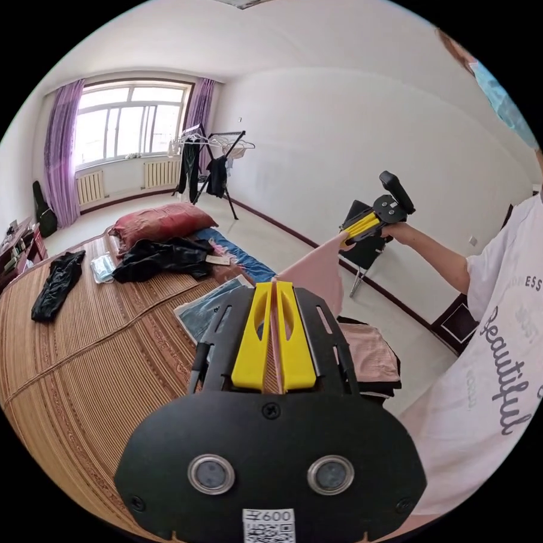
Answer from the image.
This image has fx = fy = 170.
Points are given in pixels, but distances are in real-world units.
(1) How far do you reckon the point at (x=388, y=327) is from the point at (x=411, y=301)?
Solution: about 0.81m
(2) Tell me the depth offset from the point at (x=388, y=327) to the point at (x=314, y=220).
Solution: about 0.79m
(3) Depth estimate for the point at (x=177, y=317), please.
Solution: about 0.69m
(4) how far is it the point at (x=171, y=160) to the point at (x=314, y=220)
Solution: about 3.59m
